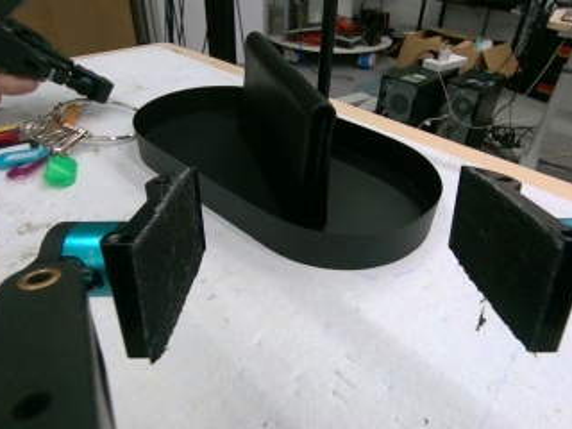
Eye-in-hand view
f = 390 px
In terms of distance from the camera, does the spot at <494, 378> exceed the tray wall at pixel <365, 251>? no
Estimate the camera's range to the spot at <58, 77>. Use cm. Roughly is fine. about 39 cm
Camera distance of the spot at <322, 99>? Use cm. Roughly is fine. about 23 cm
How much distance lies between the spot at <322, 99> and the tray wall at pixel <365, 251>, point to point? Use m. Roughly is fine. about 0.10 m
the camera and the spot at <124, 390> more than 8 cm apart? yes
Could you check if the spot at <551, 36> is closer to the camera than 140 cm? no
